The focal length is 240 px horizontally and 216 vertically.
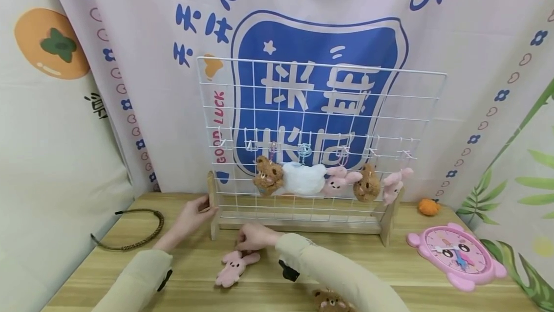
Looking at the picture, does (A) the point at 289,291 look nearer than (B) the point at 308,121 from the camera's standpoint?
Yes

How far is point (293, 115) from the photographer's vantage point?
0.608m

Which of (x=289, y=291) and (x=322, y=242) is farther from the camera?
(x=322, y=242)

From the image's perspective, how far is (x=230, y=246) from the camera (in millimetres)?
609

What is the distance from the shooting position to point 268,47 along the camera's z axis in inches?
19.88

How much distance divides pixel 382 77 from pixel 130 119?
2.187ft

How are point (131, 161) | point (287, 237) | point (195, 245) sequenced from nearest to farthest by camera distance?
point (287, 237) < point (195, 245) < point (131, 161)

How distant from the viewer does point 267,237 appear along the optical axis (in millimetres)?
485

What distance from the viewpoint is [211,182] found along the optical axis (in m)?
0.554

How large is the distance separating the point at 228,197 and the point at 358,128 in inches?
16.71

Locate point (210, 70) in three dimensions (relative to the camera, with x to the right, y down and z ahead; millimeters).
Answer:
(-146, -210, 525)

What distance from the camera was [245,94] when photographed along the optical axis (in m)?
0.574

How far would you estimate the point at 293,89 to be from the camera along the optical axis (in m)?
0.565

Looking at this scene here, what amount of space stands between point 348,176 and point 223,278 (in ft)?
1.155

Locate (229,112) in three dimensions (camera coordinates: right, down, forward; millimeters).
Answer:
(-116, -119, 587)

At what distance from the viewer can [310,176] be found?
502 mm

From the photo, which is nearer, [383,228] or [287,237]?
[287,237]

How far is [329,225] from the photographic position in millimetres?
640

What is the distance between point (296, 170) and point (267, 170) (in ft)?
0.203

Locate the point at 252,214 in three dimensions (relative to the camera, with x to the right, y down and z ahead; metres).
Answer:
(-0.066, 0.176, 0.644)

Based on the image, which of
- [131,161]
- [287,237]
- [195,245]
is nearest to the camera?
[287,237]

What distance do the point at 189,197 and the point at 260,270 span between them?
0.338 metres

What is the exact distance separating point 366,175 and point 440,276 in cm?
32.9
